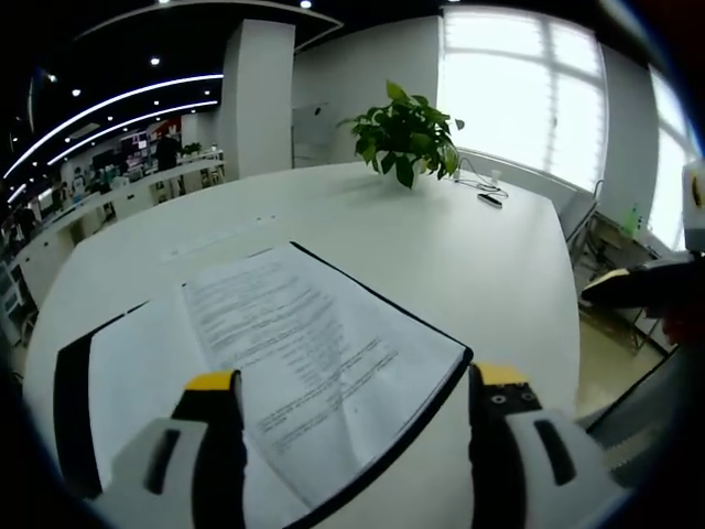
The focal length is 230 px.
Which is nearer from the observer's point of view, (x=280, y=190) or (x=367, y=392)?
(x=367, y=392)

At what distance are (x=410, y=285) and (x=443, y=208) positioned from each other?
0.39 meters

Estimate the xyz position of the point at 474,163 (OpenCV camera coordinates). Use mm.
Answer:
(1136, -956, 1853)

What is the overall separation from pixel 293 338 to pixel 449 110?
8.123ft

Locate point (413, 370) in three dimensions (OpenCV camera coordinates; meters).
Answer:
(0.048, 0.087, 0.170)

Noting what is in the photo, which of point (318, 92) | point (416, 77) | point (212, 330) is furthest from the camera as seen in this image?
point (318, 92)

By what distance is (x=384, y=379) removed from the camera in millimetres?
164

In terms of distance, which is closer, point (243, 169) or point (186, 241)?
point (186, 241)

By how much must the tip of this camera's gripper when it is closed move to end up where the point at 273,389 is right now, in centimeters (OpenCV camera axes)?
(-6.6, 3.8, 3.6)

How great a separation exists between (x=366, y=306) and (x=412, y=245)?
19.2cm

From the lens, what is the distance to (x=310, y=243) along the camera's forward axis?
15.03 inches

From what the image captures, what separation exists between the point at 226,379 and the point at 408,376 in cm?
13.5

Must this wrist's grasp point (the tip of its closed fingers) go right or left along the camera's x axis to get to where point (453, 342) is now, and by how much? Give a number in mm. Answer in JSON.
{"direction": "right", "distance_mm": 89}

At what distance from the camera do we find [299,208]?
0.54 meters

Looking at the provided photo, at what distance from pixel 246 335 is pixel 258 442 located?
0.345 ft

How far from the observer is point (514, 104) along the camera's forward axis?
134.0 cm

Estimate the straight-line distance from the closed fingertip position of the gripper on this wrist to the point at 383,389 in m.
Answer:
0.06

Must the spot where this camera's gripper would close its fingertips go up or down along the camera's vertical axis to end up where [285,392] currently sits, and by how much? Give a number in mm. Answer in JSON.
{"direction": "down", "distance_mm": 39}

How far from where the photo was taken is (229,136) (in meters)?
2.15

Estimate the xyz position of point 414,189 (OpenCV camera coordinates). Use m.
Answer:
(0.211, -0.265, 0.771)

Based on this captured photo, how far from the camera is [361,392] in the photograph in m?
0.15

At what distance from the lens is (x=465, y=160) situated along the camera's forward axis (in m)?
1.91

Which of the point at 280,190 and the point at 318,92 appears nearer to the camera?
the point at 280,190

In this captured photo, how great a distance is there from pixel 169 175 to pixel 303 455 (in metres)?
2.58

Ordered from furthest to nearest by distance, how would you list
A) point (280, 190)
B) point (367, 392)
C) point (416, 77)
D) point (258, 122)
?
point (258, 122) → point (416, 77) → point (280, 190) → point (367, 392)

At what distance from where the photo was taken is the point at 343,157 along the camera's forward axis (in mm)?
2802

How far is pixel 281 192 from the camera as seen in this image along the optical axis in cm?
66.8
